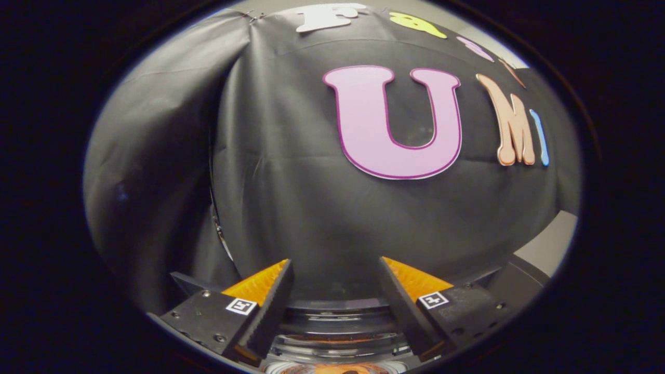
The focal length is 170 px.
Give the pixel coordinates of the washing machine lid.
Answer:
(337, 332)

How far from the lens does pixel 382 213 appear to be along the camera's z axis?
0.328 m

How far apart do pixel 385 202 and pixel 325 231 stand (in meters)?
0.139

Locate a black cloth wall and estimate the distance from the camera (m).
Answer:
[291,187], 0.340 m

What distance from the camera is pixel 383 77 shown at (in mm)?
275

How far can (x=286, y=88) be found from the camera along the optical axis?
0.311m

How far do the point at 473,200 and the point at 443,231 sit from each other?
0.113 m

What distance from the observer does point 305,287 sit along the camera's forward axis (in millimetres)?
352

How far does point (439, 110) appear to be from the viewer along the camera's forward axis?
0.898ft

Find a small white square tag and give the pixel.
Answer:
[241, 306]

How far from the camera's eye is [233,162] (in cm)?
32.3

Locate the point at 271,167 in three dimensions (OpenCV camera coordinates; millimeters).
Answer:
(-138, -64, 339)

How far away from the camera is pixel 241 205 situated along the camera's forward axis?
0.337m

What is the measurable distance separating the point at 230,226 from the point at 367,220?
0.307m

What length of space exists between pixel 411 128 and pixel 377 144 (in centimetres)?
8.5

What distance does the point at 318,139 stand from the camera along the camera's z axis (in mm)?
325

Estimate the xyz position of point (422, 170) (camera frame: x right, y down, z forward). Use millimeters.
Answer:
(170, -53, 306)
